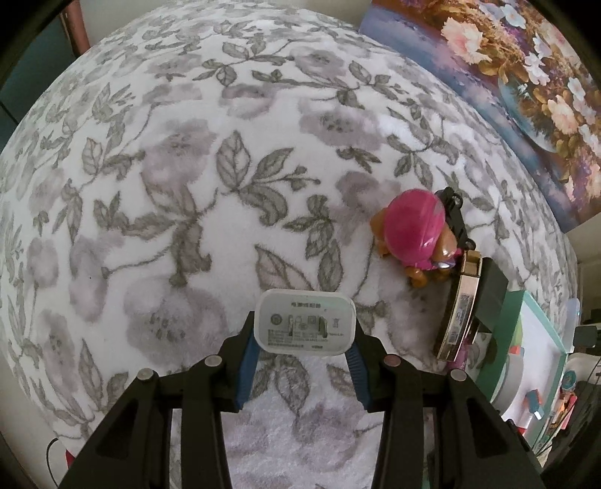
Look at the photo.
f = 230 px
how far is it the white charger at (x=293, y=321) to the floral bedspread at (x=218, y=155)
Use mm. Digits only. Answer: 126
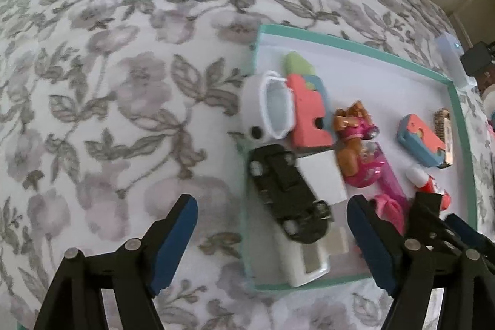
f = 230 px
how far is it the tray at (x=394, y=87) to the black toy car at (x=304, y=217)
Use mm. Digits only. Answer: 207
